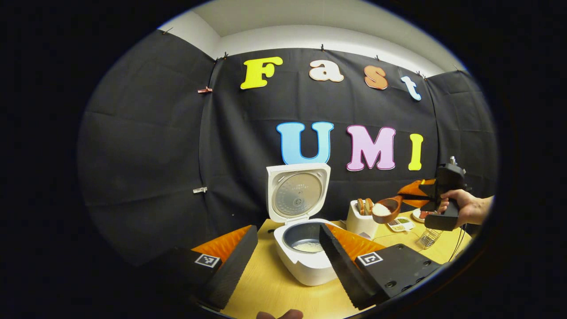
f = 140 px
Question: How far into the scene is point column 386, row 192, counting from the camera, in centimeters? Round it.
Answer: 75

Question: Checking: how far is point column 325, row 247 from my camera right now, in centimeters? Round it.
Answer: 11

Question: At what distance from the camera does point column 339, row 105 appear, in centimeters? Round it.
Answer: 76

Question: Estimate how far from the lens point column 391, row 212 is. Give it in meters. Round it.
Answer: 0.22

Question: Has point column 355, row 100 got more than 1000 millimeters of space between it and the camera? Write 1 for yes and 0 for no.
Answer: 0

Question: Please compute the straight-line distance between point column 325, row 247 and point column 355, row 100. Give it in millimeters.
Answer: 929

